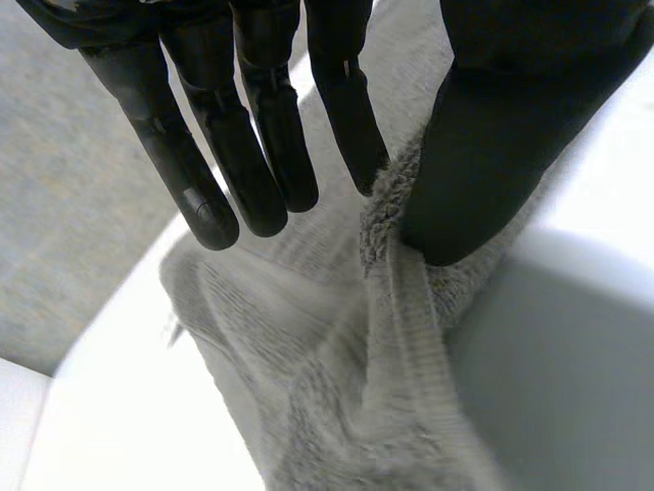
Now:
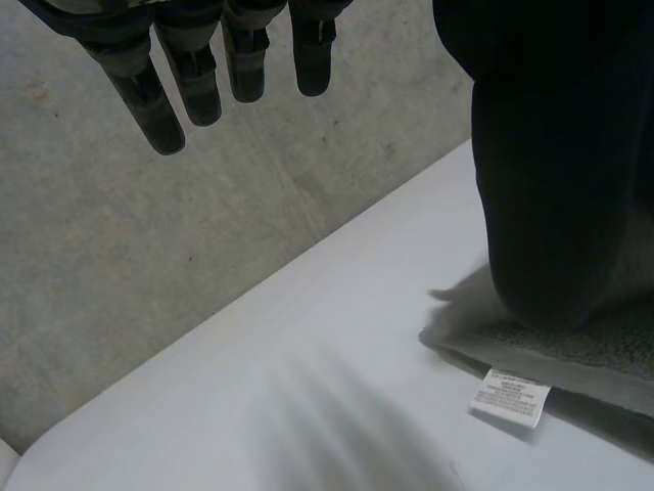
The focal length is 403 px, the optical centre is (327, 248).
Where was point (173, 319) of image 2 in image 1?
[143, 221]
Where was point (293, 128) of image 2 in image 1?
out of view
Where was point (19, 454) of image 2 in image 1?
[50, 376]
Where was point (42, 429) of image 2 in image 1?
[63, 352]
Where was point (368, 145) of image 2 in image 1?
out of view
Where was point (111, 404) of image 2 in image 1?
[113, 312]
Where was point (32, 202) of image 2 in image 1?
out of view
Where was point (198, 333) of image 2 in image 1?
[172, 227]
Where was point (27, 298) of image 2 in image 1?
out of view
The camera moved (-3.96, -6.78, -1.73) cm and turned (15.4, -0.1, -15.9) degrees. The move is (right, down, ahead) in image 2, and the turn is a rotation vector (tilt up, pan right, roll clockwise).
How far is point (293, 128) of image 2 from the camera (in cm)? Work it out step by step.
In image 1: out of view, so can't triangulate
Depth by eye ≈ 69.5 cm
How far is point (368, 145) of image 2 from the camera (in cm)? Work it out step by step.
In image 1: out of view, so can't triangulate
Depth by eye ≈ 75.5 cm
